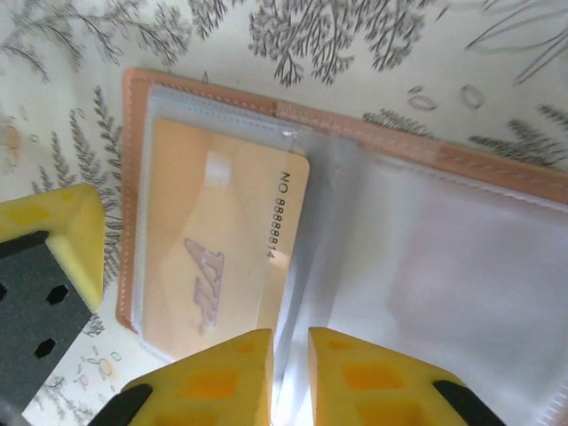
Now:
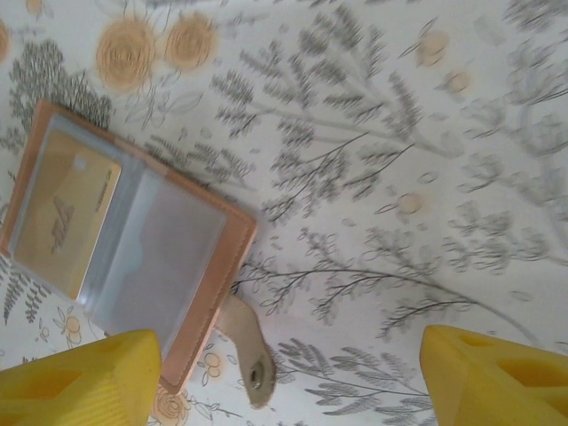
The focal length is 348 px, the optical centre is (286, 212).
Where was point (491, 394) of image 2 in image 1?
on the gripper
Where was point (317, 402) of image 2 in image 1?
out of view
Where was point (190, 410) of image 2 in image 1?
out of view
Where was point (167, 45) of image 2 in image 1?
out of view
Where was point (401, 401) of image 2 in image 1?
out of view
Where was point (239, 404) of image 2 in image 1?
out of view
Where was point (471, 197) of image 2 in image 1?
out of view
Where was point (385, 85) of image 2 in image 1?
out of view
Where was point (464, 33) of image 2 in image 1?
out of view
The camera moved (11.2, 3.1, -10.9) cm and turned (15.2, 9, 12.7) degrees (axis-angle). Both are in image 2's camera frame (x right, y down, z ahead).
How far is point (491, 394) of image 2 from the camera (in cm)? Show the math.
In image 1: it moves with the camera, so can't triangulate
Depth by eye ≈ 6.3 cm
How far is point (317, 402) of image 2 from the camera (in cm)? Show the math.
In image 1: out of view, so can't triangulate
Depth by eye ≈ 17.1 cm
